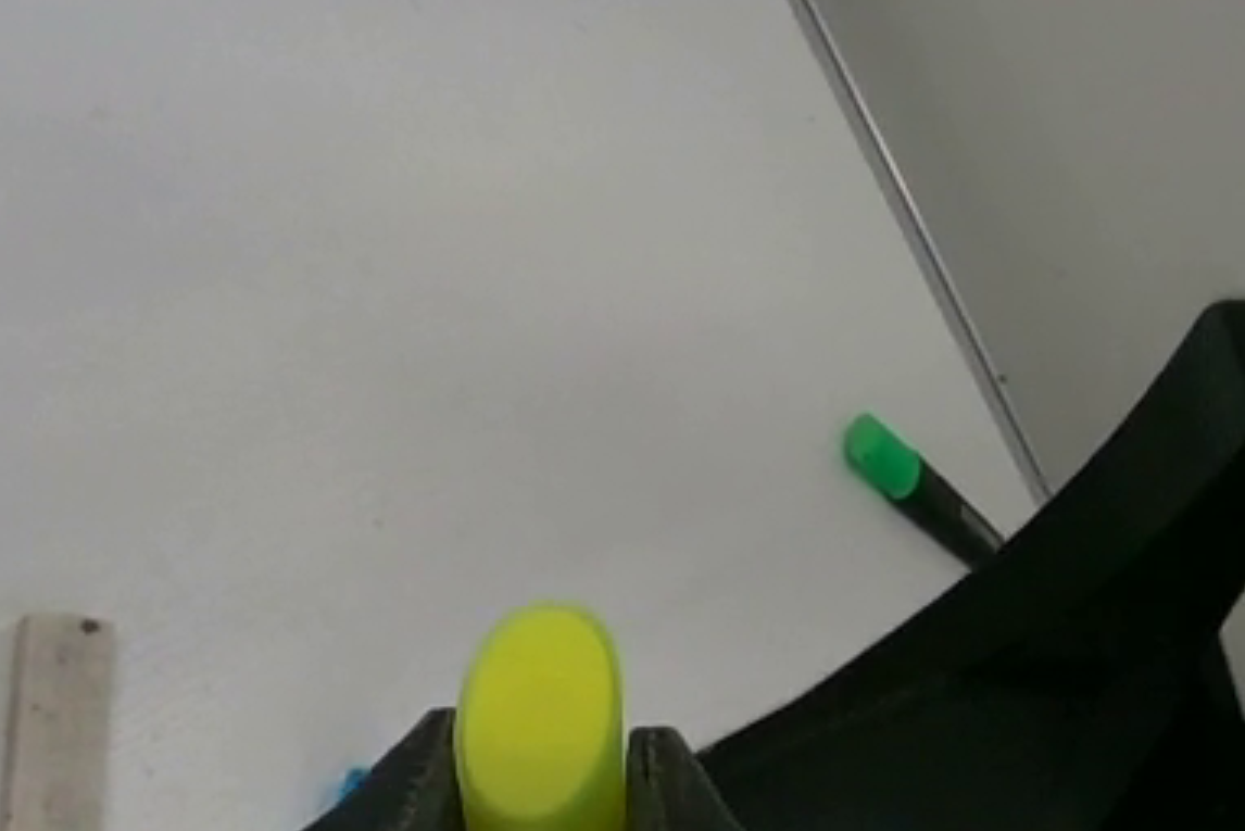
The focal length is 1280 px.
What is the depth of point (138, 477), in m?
0.33
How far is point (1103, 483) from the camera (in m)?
0.16
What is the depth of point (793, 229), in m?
0.58
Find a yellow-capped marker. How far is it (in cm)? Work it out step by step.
Pixel: (536, 728)
Edges: (464, 798), (623, 789)
Apparent span = √((623 − 464)² + (798 − 789)²) = 159 px
Real span ≈ 1.5 cm
Distance = focal length × real span ÷ apparent span = 1280 × 1.5 ÷ 159 = 12.1 cm
